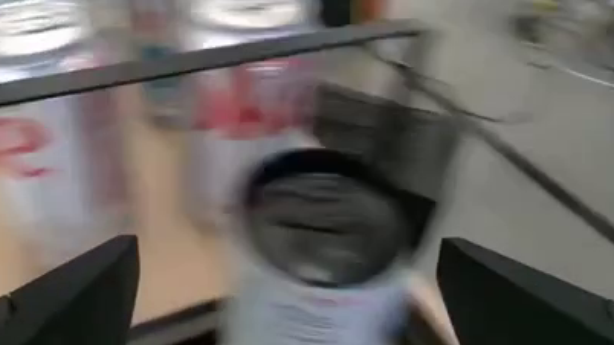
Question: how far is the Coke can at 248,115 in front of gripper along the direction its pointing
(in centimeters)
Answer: 13 cm

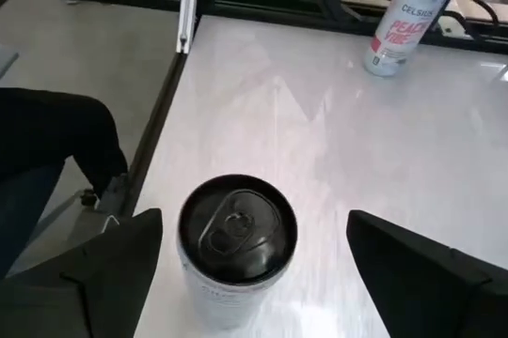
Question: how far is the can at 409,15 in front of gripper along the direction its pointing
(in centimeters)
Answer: 34 cm

